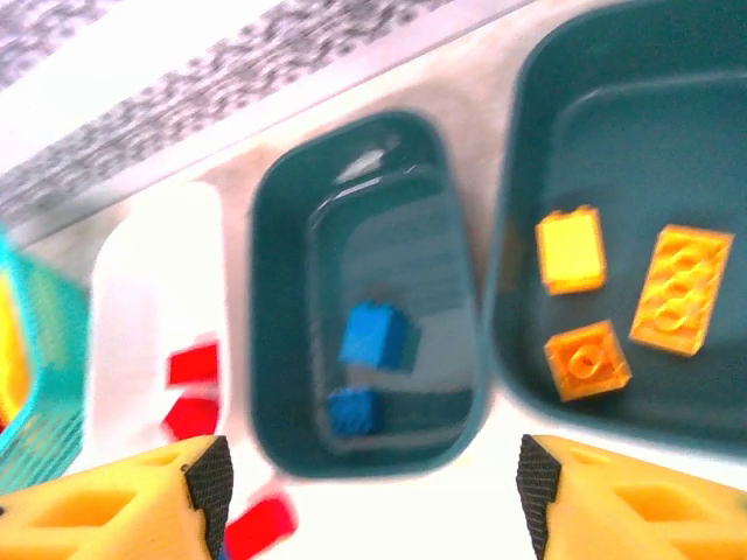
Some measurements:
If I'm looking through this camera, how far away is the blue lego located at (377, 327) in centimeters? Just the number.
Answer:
31.8
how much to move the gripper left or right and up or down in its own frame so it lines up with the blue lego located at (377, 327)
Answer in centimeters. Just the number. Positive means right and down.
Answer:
(0.3, 9.2)
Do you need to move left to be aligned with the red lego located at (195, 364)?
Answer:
yes
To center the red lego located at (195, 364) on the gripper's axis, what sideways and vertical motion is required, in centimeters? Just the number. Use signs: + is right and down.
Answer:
(-15.7, 16.7)
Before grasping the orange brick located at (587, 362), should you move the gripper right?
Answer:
yes
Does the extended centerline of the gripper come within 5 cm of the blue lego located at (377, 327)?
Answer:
no
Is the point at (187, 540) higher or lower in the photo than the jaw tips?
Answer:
lower
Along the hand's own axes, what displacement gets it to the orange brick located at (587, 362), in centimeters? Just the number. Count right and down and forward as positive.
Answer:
(11.5, 7.2, 13.4)
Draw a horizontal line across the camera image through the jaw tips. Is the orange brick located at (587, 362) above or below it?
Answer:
above
